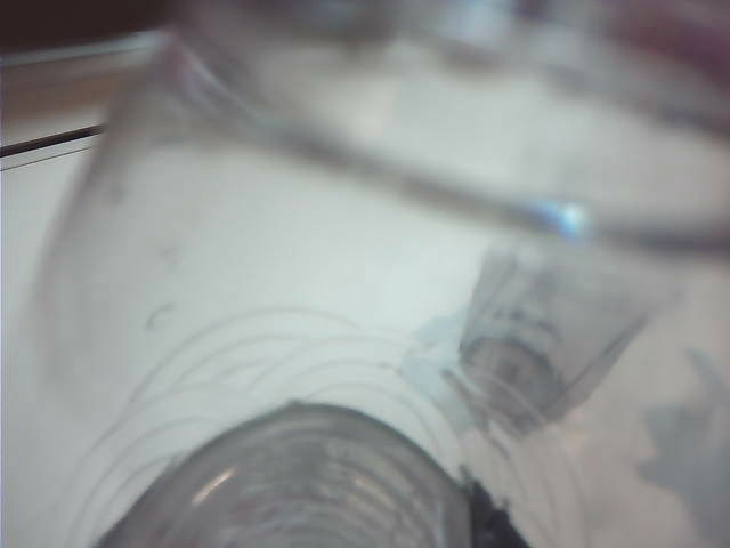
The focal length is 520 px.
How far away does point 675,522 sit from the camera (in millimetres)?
242

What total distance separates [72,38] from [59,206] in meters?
0.23

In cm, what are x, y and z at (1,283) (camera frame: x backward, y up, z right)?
(-27.2, -0.4, -19.5)

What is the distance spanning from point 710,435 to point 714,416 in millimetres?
17

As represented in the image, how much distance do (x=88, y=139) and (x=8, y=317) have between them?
0.618ft

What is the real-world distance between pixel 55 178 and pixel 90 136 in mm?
63

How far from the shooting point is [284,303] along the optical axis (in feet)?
1.06

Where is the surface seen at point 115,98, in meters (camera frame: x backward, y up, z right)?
(-0.452, 0.153, -0.225)

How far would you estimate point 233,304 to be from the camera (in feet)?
1.05

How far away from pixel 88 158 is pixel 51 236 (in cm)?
9.3

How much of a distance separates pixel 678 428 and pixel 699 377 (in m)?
0.05

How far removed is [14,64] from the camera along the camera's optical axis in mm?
446

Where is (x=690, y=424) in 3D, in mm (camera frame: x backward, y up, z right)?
(-291, -83, 177)

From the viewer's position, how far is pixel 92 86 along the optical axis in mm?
461

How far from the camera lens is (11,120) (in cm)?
39.5

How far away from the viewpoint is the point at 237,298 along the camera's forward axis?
32.2cm

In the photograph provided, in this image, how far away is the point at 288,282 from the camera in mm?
335

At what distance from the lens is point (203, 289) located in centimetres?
32.3
